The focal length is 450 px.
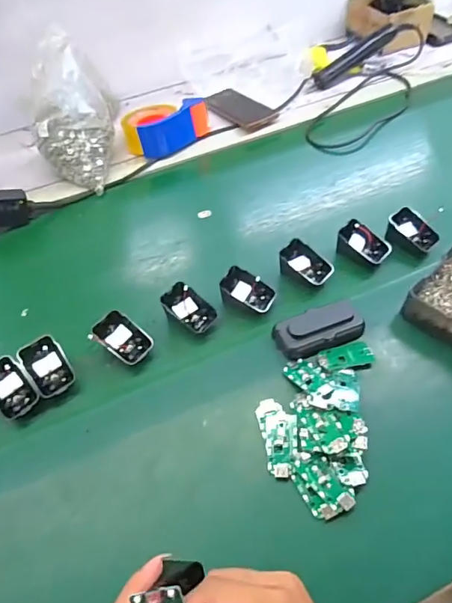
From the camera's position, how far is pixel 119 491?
1.453ft

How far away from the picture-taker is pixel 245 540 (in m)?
0.426

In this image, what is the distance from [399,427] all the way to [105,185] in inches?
23.13

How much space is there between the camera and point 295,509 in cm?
44.1

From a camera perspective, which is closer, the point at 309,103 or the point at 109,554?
the point at 109,554

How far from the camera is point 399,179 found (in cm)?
76.3

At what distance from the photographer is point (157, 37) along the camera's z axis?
1013 millimetres

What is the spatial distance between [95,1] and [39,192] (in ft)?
1.620

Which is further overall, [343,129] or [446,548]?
[343,129]

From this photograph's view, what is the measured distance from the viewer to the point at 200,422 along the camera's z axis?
1.601 feet

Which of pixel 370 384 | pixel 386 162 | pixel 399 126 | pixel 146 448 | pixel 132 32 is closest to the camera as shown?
pixel 146 448

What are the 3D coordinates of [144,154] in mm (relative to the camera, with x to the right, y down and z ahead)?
(-146, -264, 806)

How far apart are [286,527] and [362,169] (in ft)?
1.980

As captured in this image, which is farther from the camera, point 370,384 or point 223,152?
point 223,152

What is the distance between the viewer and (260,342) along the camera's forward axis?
1.831 feet

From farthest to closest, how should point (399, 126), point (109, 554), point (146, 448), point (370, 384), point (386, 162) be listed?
point (399, 126) > point (386, 162) > point (370, 384) > point (146, 448) > point (109, 554)

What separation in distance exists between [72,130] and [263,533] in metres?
0.663

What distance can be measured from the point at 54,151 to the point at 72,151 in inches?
1.20

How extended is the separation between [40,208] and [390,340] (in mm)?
566

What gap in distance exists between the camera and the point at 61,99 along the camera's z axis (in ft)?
2.115

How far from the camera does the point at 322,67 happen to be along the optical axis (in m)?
0.942

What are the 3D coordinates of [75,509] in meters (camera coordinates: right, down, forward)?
(-0.147, 0.204, 0.437)

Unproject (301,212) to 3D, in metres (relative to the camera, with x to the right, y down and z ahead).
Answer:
(0.119, -0.139, 0.714)
